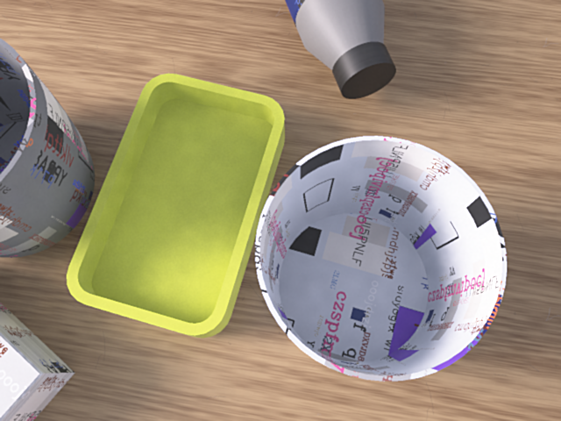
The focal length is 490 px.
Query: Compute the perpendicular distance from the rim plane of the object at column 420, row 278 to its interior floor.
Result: Approx. 0.075 m
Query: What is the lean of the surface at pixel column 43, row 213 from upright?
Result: Approx. 3°
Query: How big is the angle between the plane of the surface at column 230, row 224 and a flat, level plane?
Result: Approx. 0°
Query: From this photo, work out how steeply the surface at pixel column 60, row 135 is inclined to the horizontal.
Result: Approx. 89°
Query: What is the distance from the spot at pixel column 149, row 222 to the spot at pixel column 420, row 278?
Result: Approx. 0.138 m
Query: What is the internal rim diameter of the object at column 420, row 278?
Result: Approx. 0.083 m
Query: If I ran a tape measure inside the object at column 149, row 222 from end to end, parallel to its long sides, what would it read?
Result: Approx. 0.114 m
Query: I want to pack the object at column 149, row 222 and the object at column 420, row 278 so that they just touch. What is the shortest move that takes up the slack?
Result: Approx. 0.014 m
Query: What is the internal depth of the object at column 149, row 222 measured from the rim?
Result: Approx. 0.017 m
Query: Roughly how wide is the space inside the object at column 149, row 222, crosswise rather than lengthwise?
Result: Approx. 0.066 m
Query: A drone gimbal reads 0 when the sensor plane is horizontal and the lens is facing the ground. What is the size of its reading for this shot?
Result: Approx. 18°
